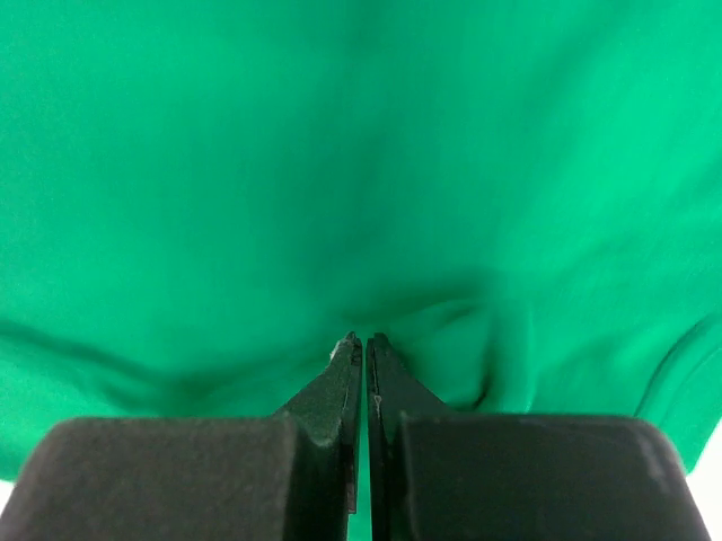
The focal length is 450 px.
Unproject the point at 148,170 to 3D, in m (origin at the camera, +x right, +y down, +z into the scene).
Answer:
(-0.072, -0.034, 0.145)

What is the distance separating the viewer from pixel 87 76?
0.436ft

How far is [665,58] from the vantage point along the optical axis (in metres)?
0.104

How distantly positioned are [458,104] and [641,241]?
65 mm

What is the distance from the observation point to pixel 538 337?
0.477 feet

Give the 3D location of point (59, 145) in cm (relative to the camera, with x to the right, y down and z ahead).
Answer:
(-10.2, -4.3, 14.6)

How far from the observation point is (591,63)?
107 millimetres

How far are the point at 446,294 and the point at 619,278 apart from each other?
5.2cm

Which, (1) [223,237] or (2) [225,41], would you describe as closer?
(2) [225,41]

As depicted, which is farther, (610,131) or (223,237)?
(223,237)

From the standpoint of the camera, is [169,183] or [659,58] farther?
[169,183]

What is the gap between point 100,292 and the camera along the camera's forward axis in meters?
0.175

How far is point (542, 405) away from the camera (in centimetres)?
15.5

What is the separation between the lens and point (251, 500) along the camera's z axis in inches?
1.23

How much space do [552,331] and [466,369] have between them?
0.100 feet

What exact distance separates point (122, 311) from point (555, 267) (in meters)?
0.163

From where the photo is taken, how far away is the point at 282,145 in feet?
0.435

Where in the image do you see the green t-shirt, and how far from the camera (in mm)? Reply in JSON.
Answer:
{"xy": [339, 147], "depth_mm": 130}
